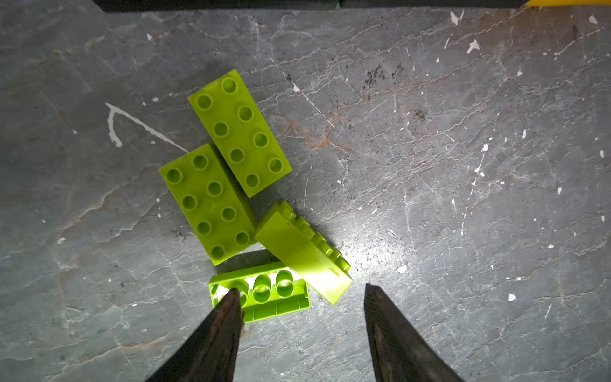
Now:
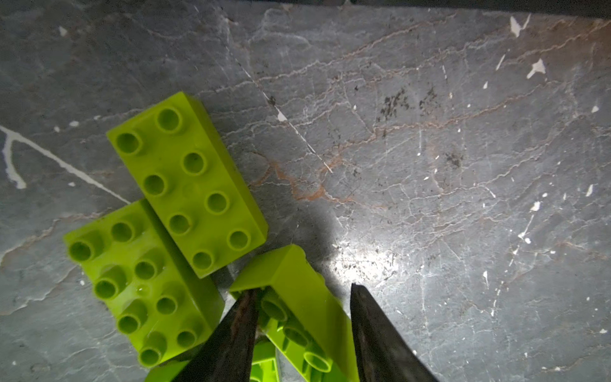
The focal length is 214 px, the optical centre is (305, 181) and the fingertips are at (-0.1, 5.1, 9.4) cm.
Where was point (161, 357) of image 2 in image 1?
[225, 253]
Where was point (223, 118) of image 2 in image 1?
[256, 91]
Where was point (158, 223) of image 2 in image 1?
[221, 158]
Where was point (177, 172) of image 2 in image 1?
[235, 120]
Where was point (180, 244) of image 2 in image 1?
[236, 172]
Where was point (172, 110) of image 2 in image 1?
[232, 79]
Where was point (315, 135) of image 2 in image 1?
[320, 101]
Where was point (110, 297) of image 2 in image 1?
[192, 208]
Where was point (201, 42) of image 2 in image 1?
[240, 39]
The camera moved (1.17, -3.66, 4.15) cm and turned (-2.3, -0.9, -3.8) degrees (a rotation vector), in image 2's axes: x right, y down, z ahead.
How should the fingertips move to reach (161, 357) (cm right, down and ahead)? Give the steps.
Match in image 1: (225, 253)
Lens distortion: small
Without the rotation = (225, 253) rotated by (2.3, 0.9, 3.8) degrees = (226, 238)
Parallax in y = 238 - 357 = -119 px
Pixels from centre = 238 - 181 = 57 px
Depth = (focal length * move down - pixels from centre * move ahead) / parallax = (214 * (-3.66) - 57 * 4.15) / (-119) = (-783.24 - 236.55) / (-119) = -1019.79 / (-119) = 8.6 cm
Right of the camera ~ -5.8 cm
Down from the camera ~ 6.6 cm
From the fingertips = (right, down, depth) - fingertips = (-5.8, 6.6, 8.6) - (-0.1, 5.1, 9.4) = (-5.7, 1.5, -0.8) cm
Is that point where the fingertips would close? no
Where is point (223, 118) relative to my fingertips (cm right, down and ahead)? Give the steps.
Match in image 1: (256, 91)
Lens distortion: small
Without the rotation = (256, 91) rotated by (2.3, 0.9, 3.8) degrees = (265, 78)
Parallax in x = 265 - 223 = 42 px
Pixels from centre = 265 - 305 = -40 px
Depth = (focal length * move right - pixels from centre * move ahead) / parallax = (214 * 1.17 - (-40) * 4.15) / 42 = (250.38 - (-166)) / 42 = 416.38 / 42 = 9.9 cm
Right of the camera ~ -3.8 cm
Down from the camera ~ -2.7 cm
From the fingertips = (right, down, depth) - fingertips = (-3.8, -2.7, 9.9) - (-0.1, 5.1, 9.4) = (-3.7, -7.8, 0.5) cm
Is that point where the fingertips would close? no
